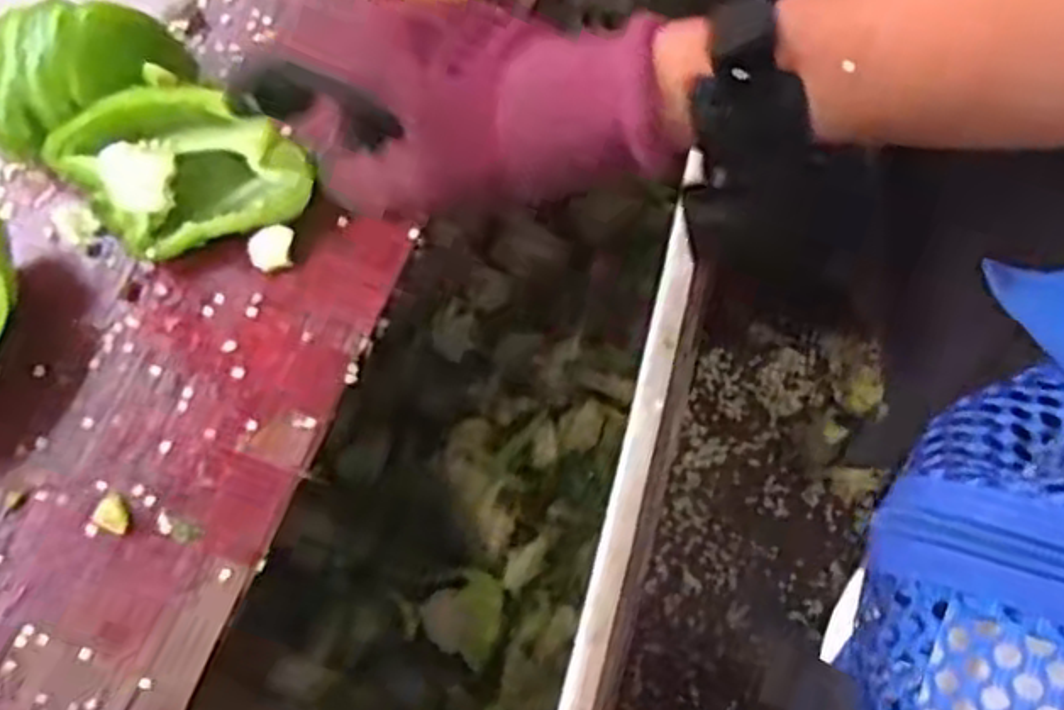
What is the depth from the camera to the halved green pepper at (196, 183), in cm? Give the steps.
Edge pixels: (44, 167), (316, 169)
True span across the line of sight ≈ 12.1 cm
Span in pixels = √((316 - 44)² + (169 - 167)²) = 272 px
Focal length ≈ 1050 px
Depth = focal length · true span / span in pixels = 1050 · 12.1 / 272 = 46.7 cm
